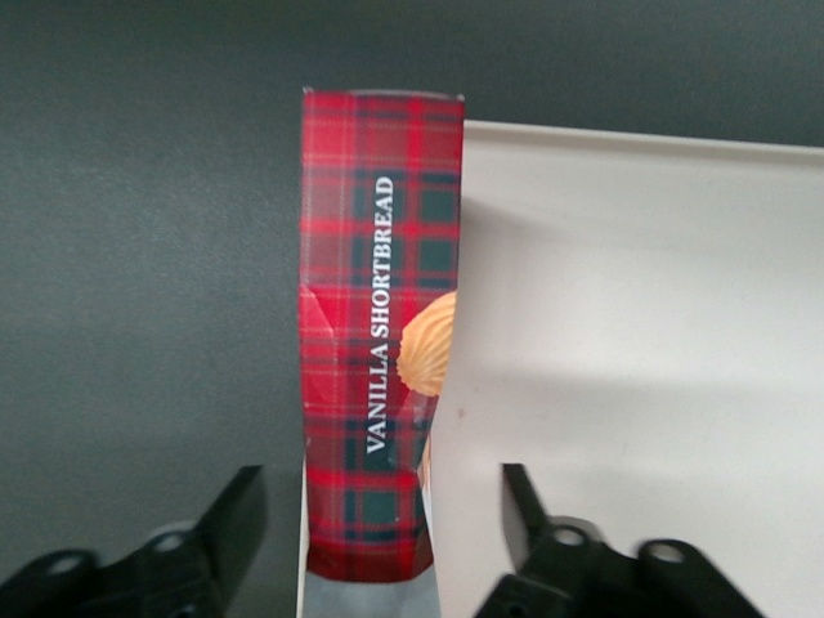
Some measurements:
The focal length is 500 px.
Input: Would a 30 millimetres advance of the TCP along its approach vector fall short of the tray seen at [643, 323]?
Output: yes
Input: You're trying to reach the tray seen at [643, 323]. Move left or right?
Output: right
Input: I want to touch the red cookie box seen at [367, 258]. How should I move, in my own frame? Report lengths in millimeters. No need to be exact. Spell it out.
Output: zero millimetres left, seventy-two millimetres up and twenty-five millimetres back
